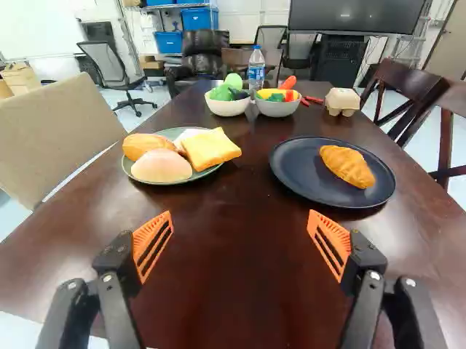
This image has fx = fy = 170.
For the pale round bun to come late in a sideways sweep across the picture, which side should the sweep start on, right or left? right
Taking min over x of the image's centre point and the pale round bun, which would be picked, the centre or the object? the object
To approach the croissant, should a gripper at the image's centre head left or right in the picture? right
